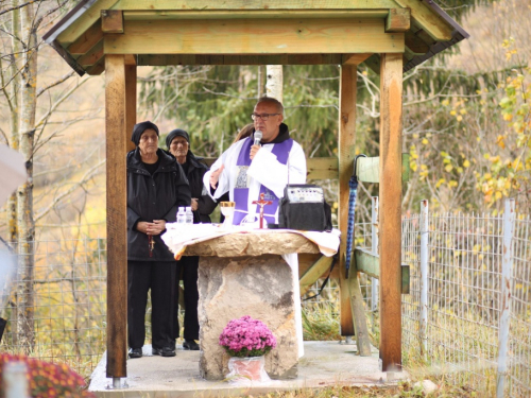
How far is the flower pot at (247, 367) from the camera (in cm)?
1136.7
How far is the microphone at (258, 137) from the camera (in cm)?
1227.3
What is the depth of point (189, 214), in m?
12.422
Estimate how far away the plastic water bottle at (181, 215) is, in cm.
1228.9
